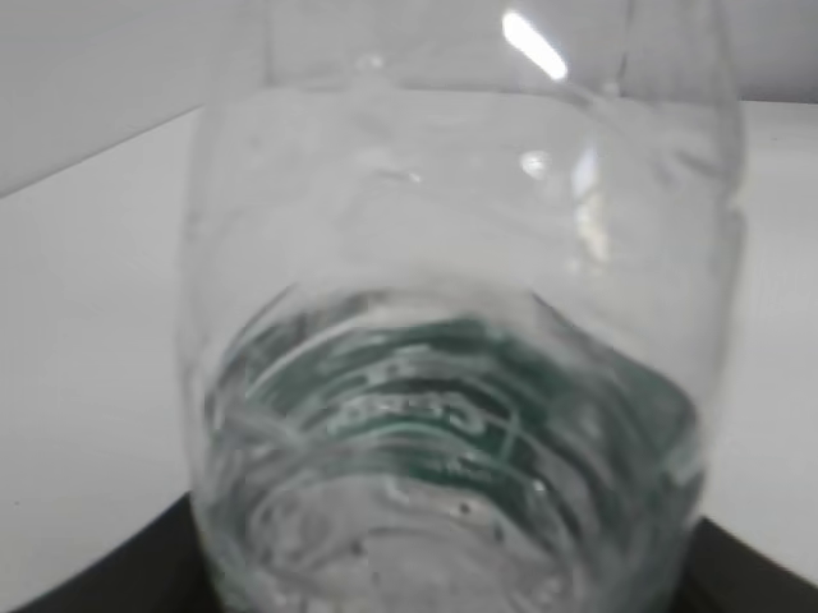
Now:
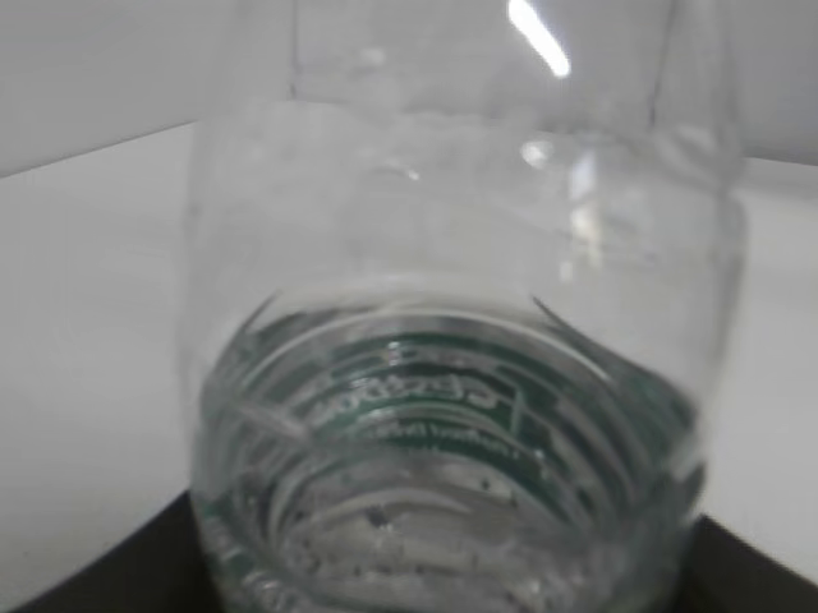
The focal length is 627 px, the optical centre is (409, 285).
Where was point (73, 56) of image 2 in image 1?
[56, 78]
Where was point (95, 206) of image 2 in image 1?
[101, 225]
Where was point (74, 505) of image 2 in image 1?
[139, 512]
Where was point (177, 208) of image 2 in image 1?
[179, 219]
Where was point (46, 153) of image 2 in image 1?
[44, 176]
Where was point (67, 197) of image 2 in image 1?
[73, 219]
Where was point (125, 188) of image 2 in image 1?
[127, 203]
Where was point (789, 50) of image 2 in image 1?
out of view
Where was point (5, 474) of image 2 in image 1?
[73, 492]
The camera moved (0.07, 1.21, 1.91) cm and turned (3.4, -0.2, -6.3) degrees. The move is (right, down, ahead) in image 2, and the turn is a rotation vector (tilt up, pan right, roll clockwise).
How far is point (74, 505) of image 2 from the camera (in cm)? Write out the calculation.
Match in image 1: (139, 512)
Lens distortion: small
Without the rotation = (139, 512) rotated by (-3.4, 0.2, 6.3) degrees = (110, 523)
Disparity in x = 110 - 74 = 36 px
Pixels from centre = 110 - 409 = -299 px
Depth = (focal length * move right - pixels from centre * move ahead) / disparity = (627 * 0.07 - (-299) * 1.91) / 36 = (43.89 - (-571.09)) / 36 = 614.98 / 36 = 17.1 cm
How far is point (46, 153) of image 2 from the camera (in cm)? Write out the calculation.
Match in image 1: (44, 176)
Lens distortion: small
Without the rotation = (44, 176) rotated by (-3.4, 0.2, 6.3) degrees = (63, 175)
Disparity in y = 175 - 153 = 22 px
Pixels from centre = 175 - 285 = -110 px
Depth = (focal length * move down - pixels from centre * move ahead) / disparity = (627 * 1.21 - (-110) * 1.91) / 22 = (758.67 - (-210.1)) / 22 = 968.77 / 22 = 44.0 cm
